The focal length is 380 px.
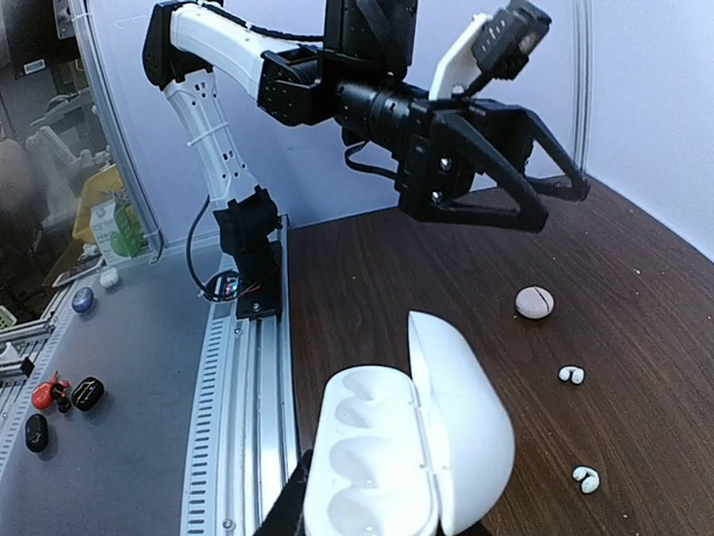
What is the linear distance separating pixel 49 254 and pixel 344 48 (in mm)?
1407

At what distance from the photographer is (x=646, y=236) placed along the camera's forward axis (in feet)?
1.797

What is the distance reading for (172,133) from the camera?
64.2 cm

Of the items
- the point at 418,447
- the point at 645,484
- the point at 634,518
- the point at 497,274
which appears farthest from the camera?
the point at 497,274

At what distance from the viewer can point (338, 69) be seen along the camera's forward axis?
0.920ft

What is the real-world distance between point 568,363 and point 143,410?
1.719 feet

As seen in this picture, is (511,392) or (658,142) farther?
(658,142)

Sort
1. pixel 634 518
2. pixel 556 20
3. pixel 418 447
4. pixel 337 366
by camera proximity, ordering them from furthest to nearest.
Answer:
pixel 556 20 → pixel 337 366 → pixel 634 518 → pixel 418 447

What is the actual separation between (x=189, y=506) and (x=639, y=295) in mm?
622

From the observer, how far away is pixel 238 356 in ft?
1.540

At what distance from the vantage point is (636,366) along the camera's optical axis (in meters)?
0.352

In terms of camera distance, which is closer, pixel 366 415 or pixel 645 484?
pixel 366 415

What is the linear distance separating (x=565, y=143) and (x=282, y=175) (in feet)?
2.199

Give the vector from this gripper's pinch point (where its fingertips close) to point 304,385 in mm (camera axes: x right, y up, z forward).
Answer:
(-69, -84, 328)

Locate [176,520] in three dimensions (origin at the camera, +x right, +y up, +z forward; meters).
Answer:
(-0.185, -0.254, 0.286)

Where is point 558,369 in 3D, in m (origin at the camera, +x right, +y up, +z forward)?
(0.222, -0.117, 0.380)

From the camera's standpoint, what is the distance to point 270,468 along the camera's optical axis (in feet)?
1.096

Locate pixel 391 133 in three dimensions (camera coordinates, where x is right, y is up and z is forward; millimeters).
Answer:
(21, 95, 262)

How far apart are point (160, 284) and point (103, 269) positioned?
9.04 inches

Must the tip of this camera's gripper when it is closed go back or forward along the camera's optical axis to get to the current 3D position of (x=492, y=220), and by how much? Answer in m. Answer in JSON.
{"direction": "forward", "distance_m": 0.114}

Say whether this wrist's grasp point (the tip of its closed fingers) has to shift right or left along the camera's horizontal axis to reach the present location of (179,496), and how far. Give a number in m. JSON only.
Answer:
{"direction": "left", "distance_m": 0.192}

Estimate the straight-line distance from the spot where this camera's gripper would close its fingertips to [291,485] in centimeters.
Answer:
2.7

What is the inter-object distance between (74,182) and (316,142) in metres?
0.944

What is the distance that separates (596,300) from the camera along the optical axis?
0.451 m

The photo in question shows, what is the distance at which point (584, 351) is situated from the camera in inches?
15.37

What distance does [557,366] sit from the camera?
0.383 meters

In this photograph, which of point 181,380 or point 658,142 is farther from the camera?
point 658,142
